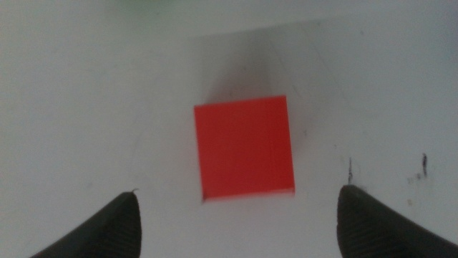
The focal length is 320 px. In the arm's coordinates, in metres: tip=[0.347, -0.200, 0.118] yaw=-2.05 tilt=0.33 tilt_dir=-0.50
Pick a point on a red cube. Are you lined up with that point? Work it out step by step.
Red cube: at (242, 127)
Going straight down, the gripper lands at: (238, 176)
Offset right in the image ≈ 0.004 m
Offset up in the image ≈ 0.027 m
Image right, in the arm's axes = (cos(yaw), sin(yaw)) = (cos(-2.05), sin(-2.05)) = (-0.461, -0.887)
Image up, in the arm's axes = (-sin(yaw), cos(yaw)) = (0.887, -0.461)
Move = offset right × image right + offset up × image up = 0.004 × (-0.461, -0.887) + 0.027 × (0.887, -0.461) = (0.022, -0.016) m
New position = tip + move = (0.347, -0.200) + (0.022, -0.016) = (0.369, -0.216) m
Distance to move = √(0.022² + (-0.016)²) = 0.027 m
Lined up (within 0.02 m)? 0.027 ≥ 0.02, so no
